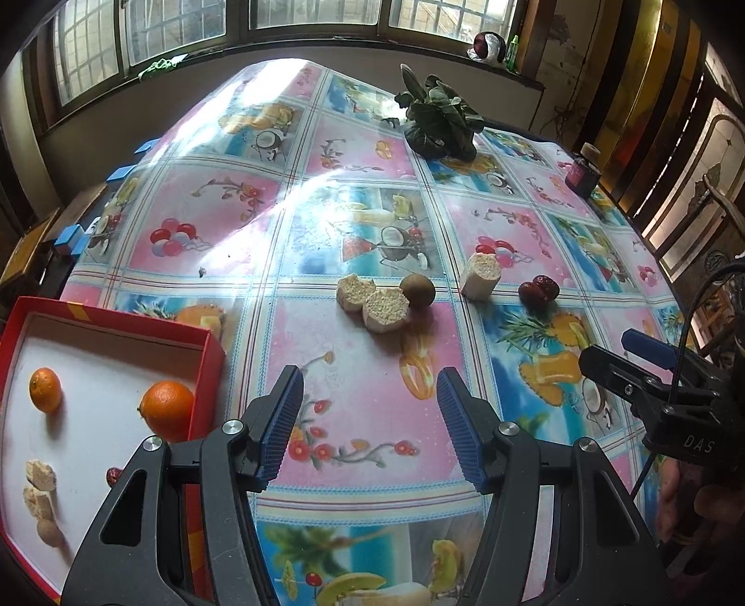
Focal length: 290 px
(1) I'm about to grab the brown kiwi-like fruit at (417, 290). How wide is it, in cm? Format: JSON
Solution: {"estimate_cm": 2.1}
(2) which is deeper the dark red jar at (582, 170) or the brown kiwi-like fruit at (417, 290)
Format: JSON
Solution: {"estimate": "dark red jar"}
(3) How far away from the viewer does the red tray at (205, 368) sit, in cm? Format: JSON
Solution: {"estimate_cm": 13.5}
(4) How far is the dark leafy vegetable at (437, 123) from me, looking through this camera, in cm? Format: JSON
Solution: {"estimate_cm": 32.8}
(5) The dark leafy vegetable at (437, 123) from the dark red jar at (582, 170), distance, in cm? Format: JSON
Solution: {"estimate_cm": 26.5}
